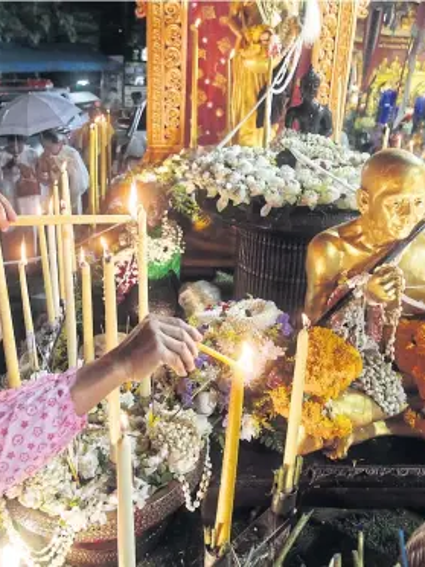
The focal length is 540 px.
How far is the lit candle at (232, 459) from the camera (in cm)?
94.1
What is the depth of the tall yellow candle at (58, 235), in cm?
181.2
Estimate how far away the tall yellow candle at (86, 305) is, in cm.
146.2
